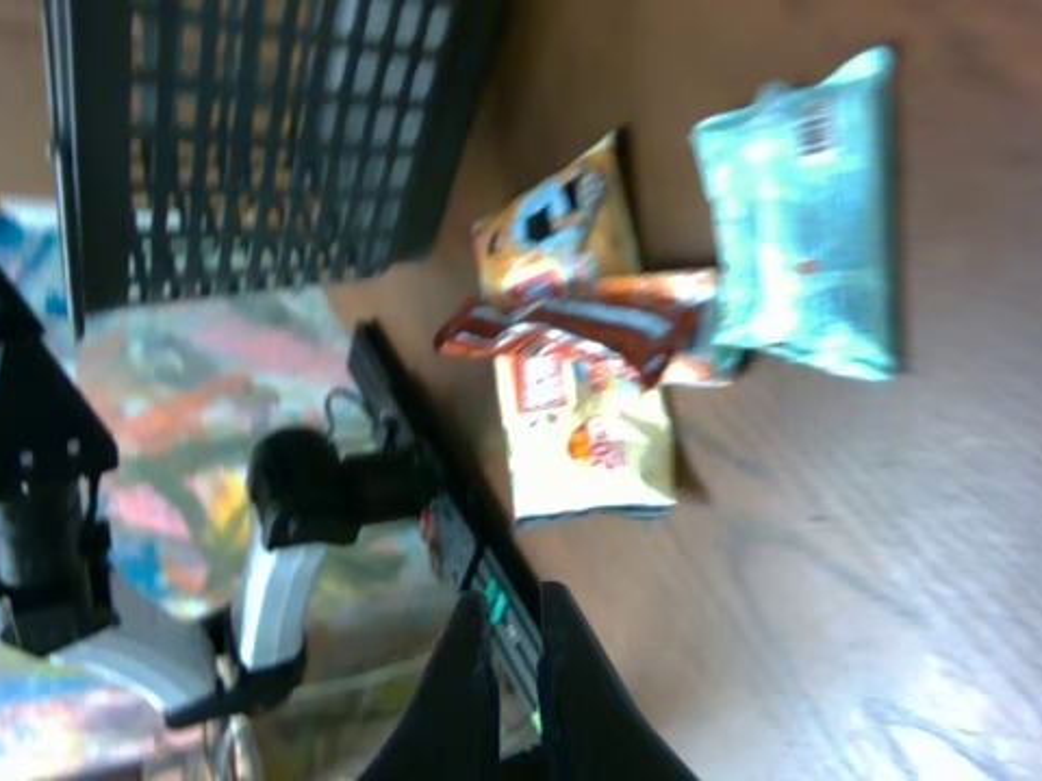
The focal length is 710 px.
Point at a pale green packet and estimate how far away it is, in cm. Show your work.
Pixel: (793, 152)
Edge pixels: (793, 87), (797, 360)
Size in pixels = √((797 − 793)² + (360 − 87)²) = 273 px
Physical size ≈ 11.7 cm
Distance from the camera = focal length × physical size / size in pixels = 710 × 11.7 / 273 = 30.4 cm
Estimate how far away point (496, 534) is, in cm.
56.0
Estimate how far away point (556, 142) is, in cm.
46.0
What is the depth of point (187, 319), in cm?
109.6
